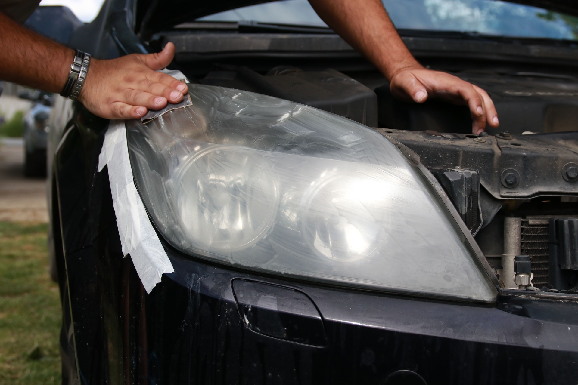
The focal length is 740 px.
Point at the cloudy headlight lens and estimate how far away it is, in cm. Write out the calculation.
Position in the image: (297, 197)
Opposite edges: (130, 137), (494, 290)
Size in pixels = √((494 − 130)² + (290 − 137)²) = 395 px
True size ≈ 56.6 cm
Depth = focal length × true size / size in pixels = 740 × 56.6 / 395 = 106.0 cm
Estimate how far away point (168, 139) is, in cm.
114.0
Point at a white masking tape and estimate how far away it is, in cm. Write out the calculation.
Position in the image: (132, 210)
Opposite edges: (111, 121), (153, 287)
Size in pixels = √((153 − 111)² + (287 − 121)²) = 171 px
True size ≈ 25.3 cm
Depth = focal length × true size / size in pixels = 740 × 25.3 / 171 = 109.5 cm
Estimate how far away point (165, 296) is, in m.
1.01
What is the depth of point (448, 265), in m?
1.02
